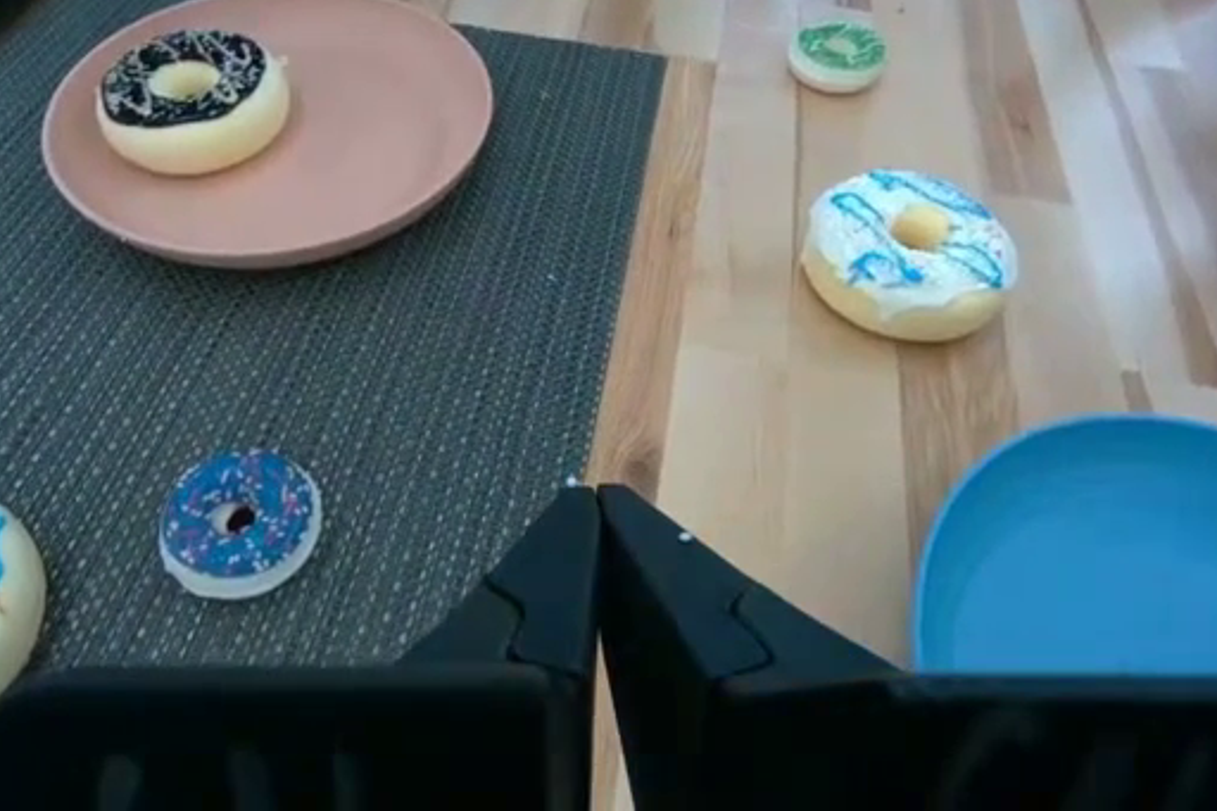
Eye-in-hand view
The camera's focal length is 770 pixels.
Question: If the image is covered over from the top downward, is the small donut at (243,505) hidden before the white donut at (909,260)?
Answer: No

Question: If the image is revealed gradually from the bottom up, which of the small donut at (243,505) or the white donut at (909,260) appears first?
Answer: The small donut

